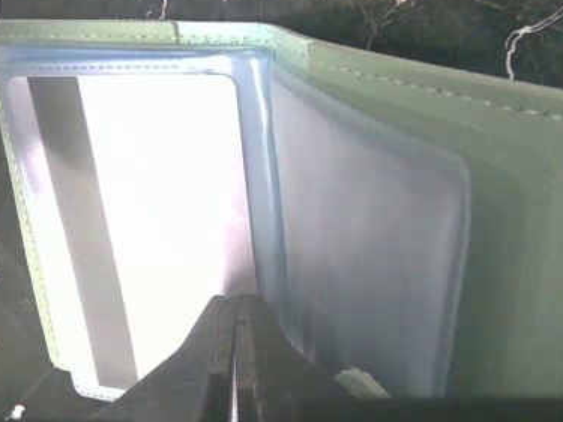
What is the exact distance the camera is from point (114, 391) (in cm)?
17.7

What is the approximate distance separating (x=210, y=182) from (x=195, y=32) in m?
0.03

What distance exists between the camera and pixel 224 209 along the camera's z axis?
0.14 metres

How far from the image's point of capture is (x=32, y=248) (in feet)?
0.55

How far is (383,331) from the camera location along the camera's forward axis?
128mm

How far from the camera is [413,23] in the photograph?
0.378ft

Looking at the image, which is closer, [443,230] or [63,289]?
[443,230]

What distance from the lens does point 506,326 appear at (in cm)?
12.5

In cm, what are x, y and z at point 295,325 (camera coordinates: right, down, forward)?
(0.3, 2.6, 14.8)

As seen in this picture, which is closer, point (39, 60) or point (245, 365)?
point (245, 365)

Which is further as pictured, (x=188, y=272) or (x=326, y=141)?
(x=188, y=272)

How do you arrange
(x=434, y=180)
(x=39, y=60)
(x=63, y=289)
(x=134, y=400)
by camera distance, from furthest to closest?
(x=63, y=289), (x=39, y=60), (x=434, y=180), (x=134, y=400)

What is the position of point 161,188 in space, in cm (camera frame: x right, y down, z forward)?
(-2.7, -0.5, 14.5)

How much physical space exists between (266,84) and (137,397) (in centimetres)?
6.9

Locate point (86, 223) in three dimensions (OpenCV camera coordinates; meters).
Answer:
(-0.047, 0.003, 0.154)

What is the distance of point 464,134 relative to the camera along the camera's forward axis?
115 mm

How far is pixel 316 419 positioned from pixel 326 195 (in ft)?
0.32

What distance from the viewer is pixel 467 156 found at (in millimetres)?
116

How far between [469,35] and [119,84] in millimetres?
70

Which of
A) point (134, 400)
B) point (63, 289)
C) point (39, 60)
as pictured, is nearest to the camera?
point (134, 400)

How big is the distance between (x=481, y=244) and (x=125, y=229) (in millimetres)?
80

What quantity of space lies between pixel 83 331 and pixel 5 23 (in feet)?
0.27

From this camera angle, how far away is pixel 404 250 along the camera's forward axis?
0.12 m
